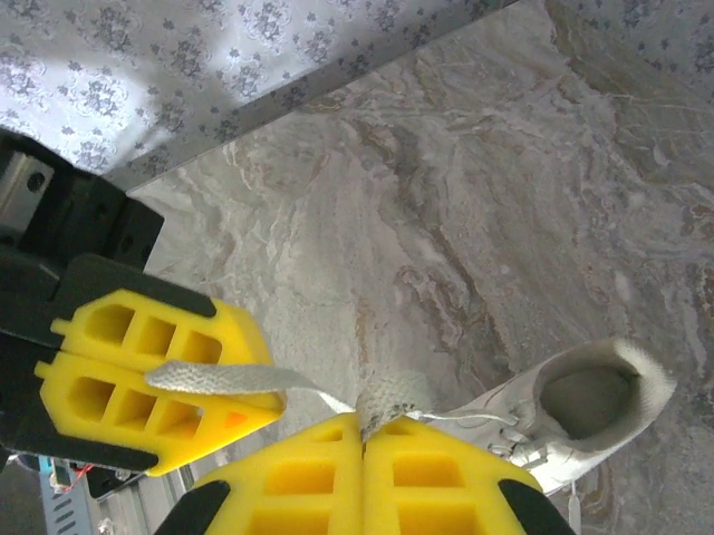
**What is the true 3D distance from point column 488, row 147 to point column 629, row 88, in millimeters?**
204 millimeters.

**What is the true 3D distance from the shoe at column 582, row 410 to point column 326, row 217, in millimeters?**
329 millimeters.

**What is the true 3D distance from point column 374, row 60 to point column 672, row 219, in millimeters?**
479 millimeters.

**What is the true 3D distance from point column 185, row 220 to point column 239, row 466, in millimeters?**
528 millimeters.

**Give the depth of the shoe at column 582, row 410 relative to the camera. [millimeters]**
338 millimeters.

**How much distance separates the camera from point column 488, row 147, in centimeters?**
53.7 centimeters.

